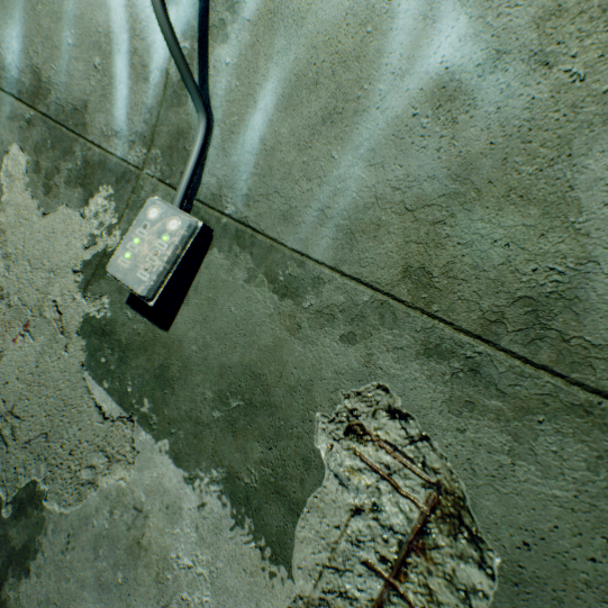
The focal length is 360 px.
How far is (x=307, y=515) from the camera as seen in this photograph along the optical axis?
1.12 meters

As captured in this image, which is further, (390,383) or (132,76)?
(132,76)

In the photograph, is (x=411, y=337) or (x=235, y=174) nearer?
(x=411, y=337)

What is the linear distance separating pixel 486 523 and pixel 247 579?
2.59ft

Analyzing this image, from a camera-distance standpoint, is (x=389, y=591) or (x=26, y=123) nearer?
(x=389, y=591)

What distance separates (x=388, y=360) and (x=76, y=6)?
6.98 feet

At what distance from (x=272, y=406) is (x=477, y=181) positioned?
3.16 ft

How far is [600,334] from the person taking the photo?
2.58 ft

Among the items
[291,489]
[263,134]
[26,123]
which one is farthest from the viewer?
[26,123]

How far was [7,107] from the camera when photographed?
1.96 metres

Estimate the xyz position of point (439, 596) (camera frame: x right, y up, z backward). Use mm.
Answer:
(340, -729, -871)

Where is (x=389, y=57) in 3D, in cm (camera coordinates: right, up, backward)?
(26, 73, -108)

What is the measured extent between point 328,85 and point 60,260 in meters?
1.59

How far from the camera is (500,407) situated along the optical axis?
0.90 meters

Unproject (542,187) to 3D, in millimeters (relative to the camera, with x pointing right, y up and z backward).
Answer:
(579, 282, -865)

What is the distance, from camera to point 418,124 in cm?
105

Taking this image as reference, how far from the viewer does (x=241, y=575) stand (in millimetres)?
1175

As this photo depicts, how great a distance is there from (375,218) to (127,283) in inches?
40.5

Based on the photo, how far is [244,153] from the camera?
1.48 metres

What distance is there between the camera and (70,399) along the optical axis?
1771 millimetres

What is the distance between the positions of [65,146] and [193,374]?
1.42 m

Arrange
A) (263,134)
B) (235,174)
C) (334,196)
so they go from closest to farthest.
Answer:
(334,196) → (263,134) → (235,174)

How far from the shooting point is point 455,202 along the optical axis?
3.28ft
